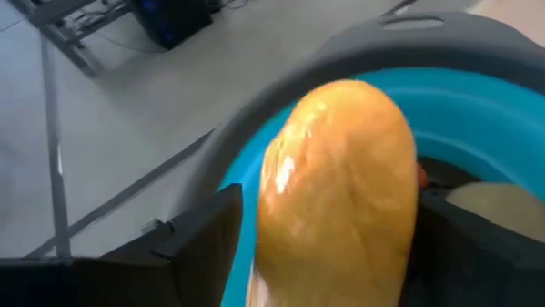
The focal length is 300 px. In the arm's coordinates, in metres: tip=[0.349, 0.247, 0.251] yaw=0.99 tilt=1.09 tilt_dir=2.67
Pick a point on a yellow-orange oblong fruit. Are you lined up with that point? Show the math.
Yellow-orange oblong fruit: at (340, 184)
Spot straight below the gripper: (320, 197)
Error right in the image ~ 0.008 m
Error up in the image ~ -0.013 m (measured in the arm's xy plane; from this camera angle, the point appears above the landing spot)
Image right, in the arm's axes = (cos(yaw), sin(yaw)) = (cos(0.99), sin(0.99)) = (0.549, 0.836)
Image up, in the arm's axes = (-sin(yaw), cos(yaw)) = (-0.836, 0.549)
Move = error right * image right + error up * image up = 0.008 * (0.549, 0.836) + (-0.013) * (-0.836, 0.549) = (0.015, 0.000) m
Target = tip + move = (0.349, 0.247) + (0.015, 0.000) = (0.364, 0.247) m
Distance to move = sqrt(0.015**2 + 0.000**2) = 0.015 m
Lined up (within 0.02 m)? 0.015 < 0.02, so yes
